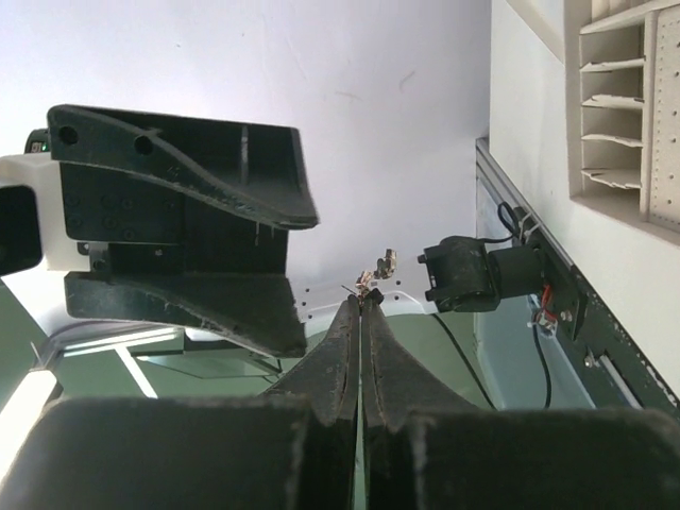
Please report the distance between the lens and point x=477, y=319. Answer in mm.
1002 mm

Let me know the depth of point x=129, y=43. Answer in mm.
672 mm

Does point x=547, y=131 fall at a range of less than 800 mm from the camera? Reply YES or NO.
YES

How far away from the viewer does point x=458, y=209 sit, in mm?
869 mm

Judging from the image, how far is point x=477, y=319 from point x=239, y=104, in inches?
25.9 in

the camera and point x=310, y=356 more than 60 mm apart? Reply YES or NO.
YES

